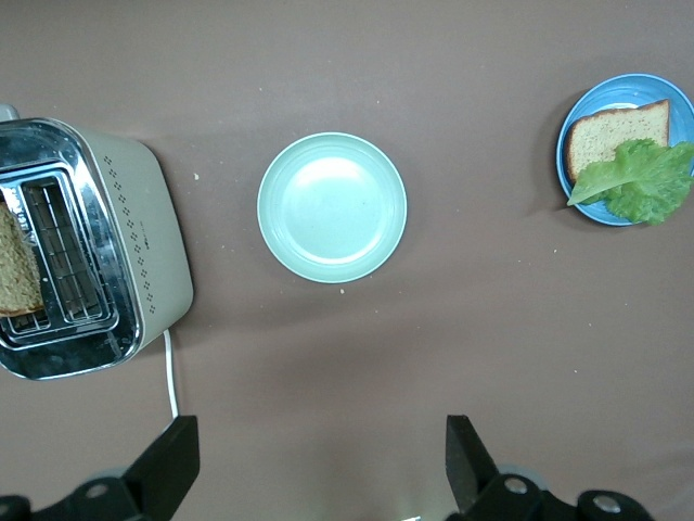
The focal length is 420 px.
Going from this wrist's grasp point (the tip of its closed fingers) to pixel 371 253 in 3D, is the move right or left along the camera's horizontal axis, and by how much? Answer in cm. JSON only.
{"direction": "right", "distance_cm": 3.9}

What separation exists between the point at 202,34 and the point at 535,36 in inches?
17.23

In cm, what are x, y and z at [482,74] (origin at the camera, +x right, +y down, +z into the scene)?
(17.7, -25.6, 56.1)

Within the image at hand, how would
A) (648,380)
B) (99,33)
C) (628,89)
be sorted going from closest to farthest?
(99,33), (628,89), (648,380)

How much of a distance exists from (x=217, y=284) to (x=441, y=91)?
40.7cm

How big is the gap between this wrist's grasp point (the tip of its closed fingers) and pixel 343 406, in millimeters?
493

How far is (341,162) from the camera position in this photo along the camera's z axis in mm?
563

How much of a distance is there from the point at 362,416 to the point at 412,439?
88 mm

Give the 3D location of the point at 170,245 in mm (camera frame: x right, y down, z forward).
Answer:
(-224, -24, 523)

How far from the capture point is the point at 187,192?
57.0 cm

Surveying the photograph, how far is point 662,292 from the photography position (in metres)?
0.624

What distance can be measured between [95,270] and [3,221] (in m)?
0.094

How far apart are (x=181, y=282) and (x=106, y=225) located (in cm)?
15.6

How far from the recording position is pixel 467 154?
578 mm

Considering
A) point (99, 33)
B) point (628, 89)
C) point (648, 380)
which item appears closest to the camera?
point (99, 33)

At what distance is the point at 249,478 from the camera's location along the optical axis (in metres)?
0.648

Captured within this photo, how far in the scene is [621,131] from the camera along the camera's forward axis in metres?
0.562

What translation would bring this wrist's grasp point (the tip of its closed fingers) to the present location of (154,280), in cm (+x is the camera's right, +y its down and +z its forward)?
(-20.5, -4.5, 29.5)

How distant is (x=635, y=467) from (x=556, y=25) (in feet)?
2.237

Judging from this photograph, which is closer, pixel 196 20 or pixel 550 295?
pixel 196 20

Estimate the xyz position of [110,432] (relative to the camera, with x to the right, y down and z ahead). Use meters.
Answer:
(-0.360, 0.251, 0.624)

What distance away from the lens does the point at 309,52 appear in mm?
546

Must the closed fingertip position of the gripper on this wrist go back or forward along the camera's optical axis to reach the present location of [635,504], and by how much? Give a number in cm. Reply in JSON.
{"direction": "back", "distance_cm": 6.8}

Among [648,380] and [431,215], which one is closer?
[431,215]

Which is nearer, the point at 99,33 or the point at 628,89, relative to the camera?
the point at 99,33

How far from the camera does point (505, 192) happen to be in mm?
589

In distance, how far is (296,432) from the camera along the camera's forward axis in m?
0.638
